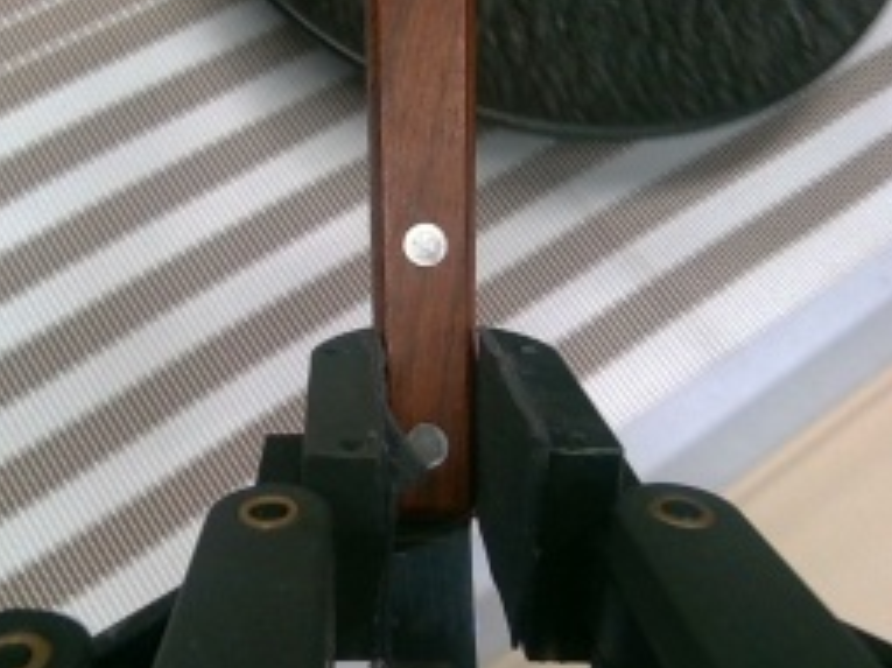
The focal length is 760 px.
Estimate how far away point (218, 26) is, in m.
0.203
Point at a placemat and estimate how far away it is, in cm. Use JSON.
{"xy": [19, 166], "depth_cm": 18.7}
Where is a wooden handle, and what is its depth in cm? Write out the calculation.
Position in the image: (407, 281)
Opposite edges: (376, 248), (470, 248)
Size in the image = 470 - 376 = 94 px
Actual size ~ 1.2 cm
Depth = focal length * actual size / size in the image = 760 * 1.2 / 94 = 9.7 cm
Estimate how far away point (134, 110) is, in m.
0.194
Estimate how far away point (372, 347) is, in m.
0.095
